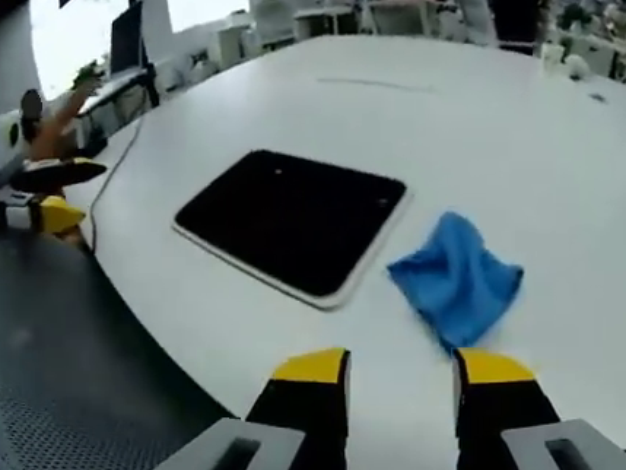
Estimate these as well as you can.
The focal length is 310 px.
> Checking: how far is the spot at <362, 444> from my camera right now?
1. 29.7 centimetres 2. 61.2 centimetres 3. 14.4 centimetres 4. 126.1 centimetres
3.
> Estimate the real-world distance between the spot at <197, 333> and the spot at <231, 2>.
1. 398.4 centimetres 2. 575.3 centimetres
2.
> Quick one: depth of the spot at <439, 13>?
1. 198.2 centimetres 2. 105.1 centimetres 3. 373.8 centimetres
1.
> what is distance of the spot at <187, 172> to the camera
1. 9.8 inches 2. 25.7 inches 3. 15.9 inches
3.
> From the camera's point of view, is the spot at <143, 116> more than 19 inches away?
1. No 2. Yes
2.
